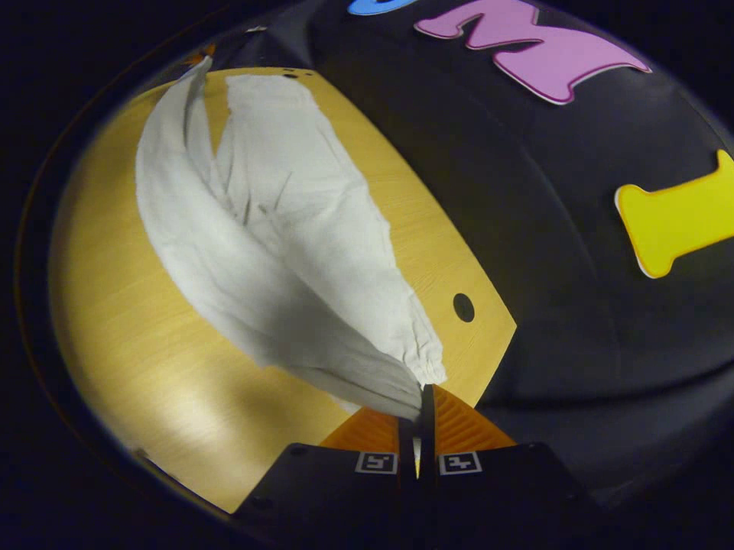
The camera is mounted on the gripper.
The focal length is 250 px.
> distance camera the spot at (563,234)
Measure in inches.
11.9 inches
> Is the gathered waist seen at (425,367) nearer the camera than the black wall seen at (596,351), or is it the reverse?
the gathered waist
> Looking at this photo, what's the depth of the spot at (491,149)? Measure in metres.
0.324 metres
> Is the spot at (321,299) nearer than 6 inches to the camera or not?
nope
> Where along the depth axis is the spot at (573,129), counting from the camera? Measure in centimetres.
19.0 centimetres
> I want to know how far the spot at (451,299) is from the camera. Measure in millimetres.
371 millimetres
